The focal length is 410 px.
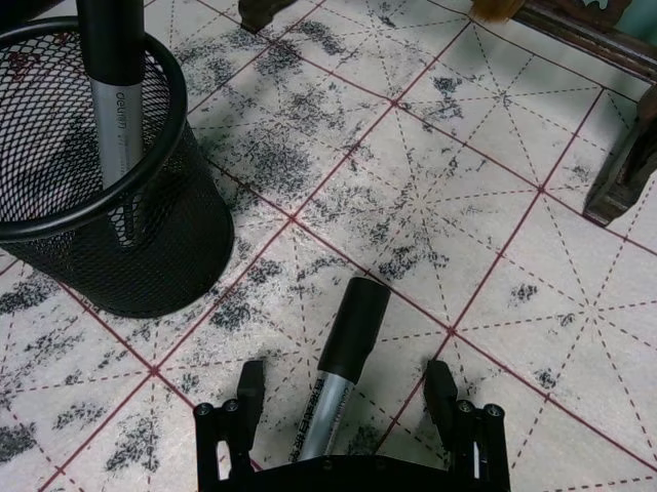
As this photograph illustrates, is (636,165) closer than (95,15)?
No

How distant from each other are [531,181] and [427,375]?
5.06 inches

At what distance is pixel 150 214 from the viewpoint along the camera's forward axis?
0.442 ft

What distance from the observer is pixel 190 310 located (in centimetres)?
19.4

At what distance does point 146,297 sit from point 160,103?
0.08m

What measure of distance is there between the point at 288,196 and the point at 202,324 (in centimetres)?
8.0

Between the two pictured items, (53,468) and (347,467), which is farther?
(53,468)

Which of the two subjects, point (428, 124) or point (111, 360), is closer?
point (111, 360)

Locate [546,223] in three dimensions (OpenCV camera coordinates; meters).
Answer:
(0.115, -0.012, 0.213)

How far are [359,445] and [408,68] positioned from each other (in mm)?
221

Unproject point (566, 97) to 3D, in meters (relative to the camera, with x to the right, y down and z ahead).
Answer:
(0.148, -0.093, 0.250)

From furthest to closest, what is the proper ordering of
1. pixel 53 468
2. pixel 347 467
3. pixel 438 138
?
1. pixel 438 138
2. pixel 53 468
3. pixel 347 467

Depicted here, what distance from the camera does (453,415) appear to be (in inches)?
5.59

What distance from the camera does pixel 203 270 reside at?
0.611 ft

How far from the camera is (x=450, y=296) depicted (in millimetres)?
197

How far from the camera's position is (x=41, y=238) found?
0.359 feet

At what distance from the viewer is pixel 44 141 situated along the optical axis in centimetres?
22.4

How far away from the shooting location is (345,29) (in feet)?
0.90

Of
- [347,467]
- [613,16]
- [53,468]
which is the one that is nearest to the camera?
[347,467]

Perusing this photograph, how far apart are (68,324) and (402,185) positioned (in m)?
0.18

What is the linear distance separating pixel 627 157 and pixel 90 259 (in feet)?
0.82

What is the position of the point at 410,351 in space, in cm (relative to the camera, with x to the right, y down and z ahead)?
(3.7, 4.8, 18.6)

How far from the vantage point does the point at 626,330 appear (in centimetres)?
19.0
